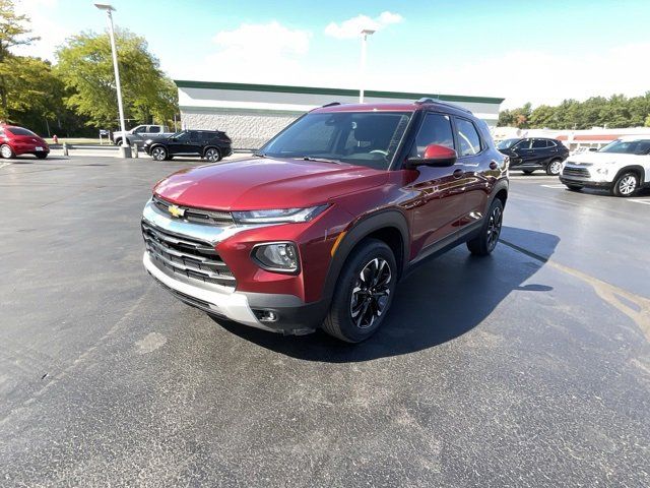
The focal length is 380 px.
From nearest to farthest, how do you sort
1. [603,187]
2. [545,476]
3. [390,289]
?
1. [545,476]
2. [390,289]
3. [603,187]

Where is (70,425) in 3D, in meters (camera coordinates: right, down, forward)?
(-1.44, 1.03, 2.13)

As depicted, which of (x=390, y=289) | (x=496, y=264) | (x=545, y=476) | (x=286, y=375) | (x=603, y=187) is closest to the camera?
(x=545, y=476)

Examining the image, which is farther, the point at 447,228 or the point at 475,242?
the point at 475,242

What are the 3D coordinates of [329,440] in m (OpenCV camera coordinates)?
(0.03, 1.09, 2.08)

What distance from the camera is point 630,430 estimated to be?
2.21 metres

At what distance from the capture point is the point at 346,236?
247 cm

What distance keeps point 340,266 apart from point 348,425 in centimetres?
96

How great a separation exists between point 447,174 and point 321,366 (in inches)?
85.7

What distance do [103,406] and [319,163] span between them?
226 centimetres

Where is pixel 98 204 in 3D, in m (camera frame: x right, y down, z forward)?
(-4.96, -0.86, 8.20)

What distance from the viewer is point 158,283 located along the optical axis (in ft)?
9.15

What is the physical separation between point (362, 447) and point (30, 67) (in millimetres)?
44468

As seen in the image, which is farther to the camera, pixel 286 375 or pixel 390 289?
pixel 390 289

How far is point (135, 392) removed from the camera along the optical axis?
2406 mm

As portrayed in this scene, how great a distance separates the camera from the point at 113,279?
419 centimetres

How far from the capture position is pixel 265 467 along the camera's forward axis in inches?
75.0

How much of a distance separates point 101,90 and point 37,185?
34.8 meters

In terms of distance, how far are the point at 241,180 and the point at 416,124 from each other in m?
1.70

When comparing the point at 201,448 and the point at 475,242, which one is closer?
the point at 201,448

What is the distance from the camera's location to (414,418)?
226 centimetres

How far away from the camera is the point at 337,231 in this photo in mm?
2400

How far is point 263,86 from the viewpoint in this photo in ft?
103
